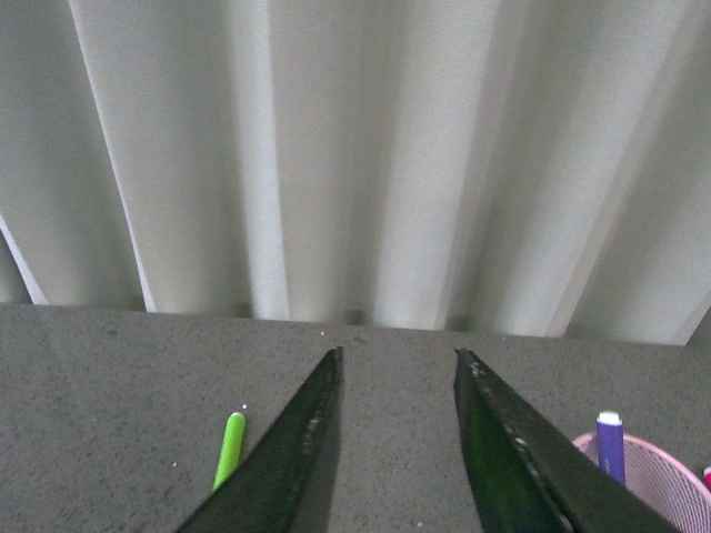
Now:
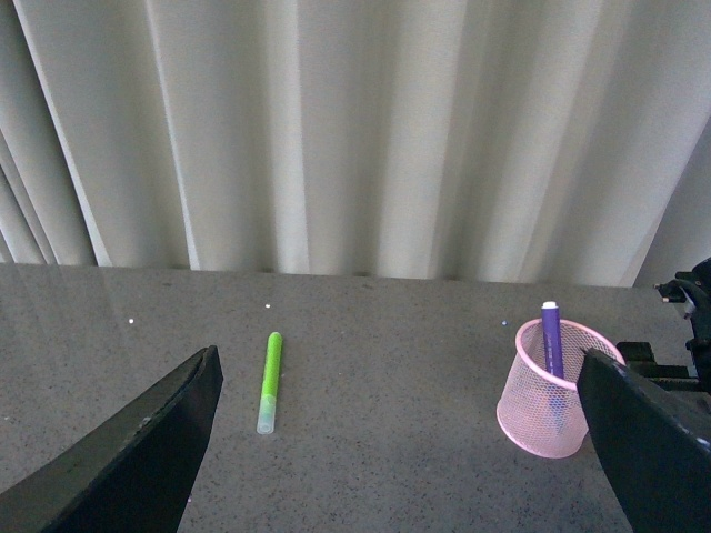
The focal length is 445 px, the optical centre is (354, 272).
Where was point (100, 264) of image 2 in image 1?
[34, 302]
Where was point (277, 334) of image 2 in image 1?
[238, 416]
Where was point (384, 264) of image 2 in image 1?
[382, 311]
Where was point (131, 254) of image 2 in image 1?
[73, 290]
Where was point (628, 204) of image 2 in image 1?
[691, 249]
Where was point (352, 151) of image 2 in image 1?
[344, 175]
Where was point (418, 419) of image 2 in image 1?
out of view
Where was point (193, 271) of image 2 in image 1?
[148, 313]
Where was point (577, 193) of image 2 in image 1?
[624, 231]
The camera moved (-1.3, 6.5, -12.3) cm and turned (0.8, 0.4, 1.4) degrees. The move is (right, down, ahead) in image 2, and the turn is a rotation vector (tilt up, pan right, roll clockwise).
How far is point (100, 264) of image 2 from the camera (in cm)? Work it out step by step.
Same point in image 1: (34, 302)
Lens distortion: small
Without the rotation = (34, 302) rotated by (-0.8, -0.4, -1.4) degrees = (30, 316)
Disparity in x = 30 − 100 = -70 px
Pixels from centre = 30 − 354 = -324 px
Depth = (focal length × move right − pixels from centre × move ahead) / disparity = (445 × (-1.3) − (-324) × (-12.3)) / (-70) = (-578.5 − 3985.2) / (-70) = -4563.7 / (-70) = 65.2 cm
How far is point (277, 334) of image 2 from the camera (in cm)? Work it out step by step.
Same point in image 1: (238, 416)
Lens distortion: small
Without the rotation = (238, 416) rotated by (-0.8, -0.4, -1.4) degrees = (238, 426)
Disparity in y = 426 − 334 = 92 px
Pixels from centre = 426 − 272 = 154 px
Depth = (focal length × move down − pixels from centre × move ahead) / disparity = (445 × 6.5 − 154 × (-12.3)) / 92 = (2892.5 − (-1894.2)) / 92 = 4786.7 / 92 = 52.0 cm
